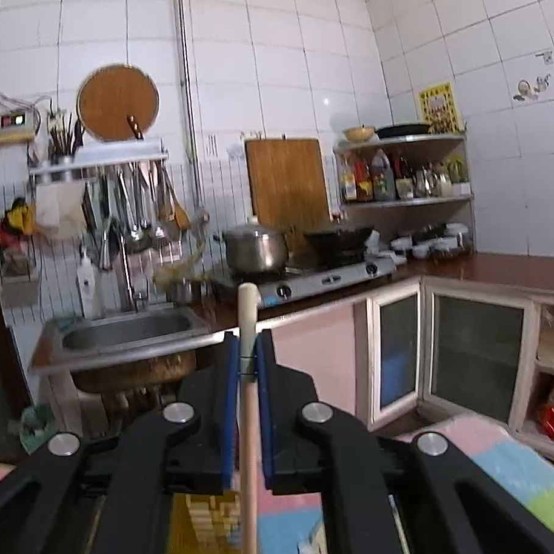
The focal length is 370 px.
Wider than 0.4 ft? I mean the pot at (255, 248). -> Yes
